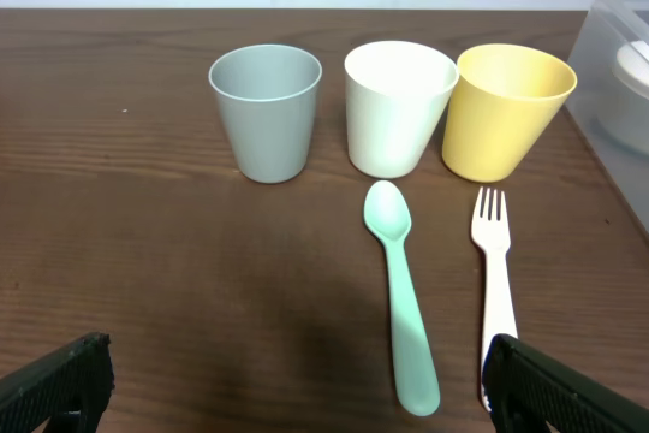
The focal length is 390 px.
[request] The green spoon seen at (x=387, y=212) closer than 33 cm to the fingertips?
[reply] yes
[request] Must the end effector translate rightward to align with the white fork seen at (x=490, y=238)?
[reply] yes
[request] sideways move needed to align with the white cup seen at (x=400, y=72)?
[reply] 8.5 cm to the right
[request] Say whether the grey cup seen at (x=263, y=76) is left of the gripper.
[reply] yes
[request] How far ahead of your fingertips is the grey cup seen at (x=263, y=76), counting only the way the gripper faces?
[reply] 24.8 cm
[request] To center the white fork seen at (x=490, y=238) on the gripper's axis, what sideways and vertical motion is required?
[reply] 13.8 cm to the right; 5.9 cm down
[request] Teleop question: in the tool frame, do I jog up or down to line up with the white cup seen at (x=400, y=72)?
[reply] up
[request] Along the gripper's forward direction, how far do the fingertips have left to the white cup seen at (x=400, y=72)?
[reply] 25.3 cm
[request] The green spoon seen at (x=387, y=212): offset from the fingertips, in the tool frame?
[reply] 6.9 cm to the right; 4.8 cm down; 18.3 cm forward
